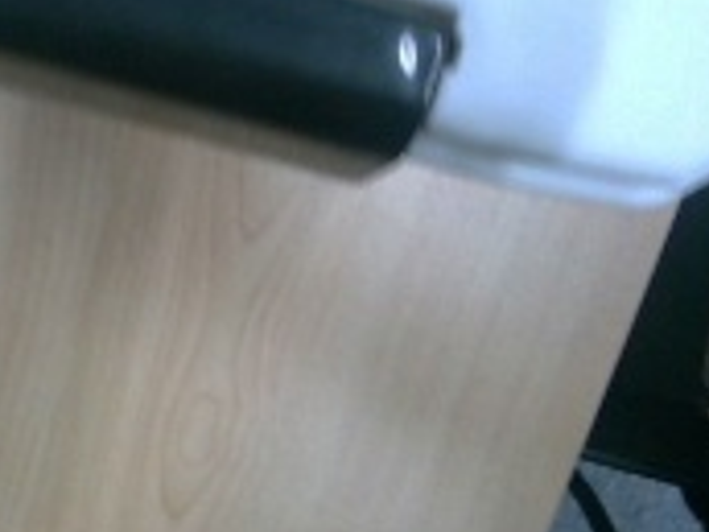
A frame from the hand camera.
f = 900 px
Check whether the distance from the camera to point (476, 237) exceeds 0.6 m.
no
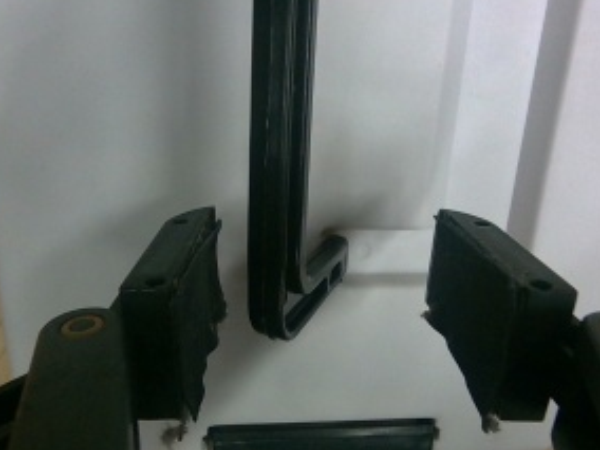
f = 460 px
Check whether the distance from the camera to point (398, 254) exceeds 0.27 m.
no
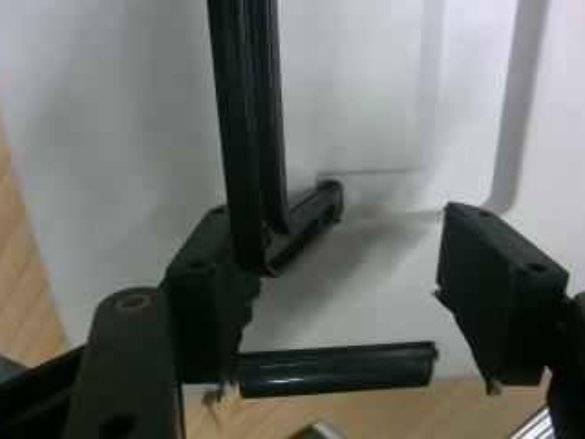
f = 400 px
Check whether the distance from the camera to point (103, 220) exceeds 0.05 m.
yes
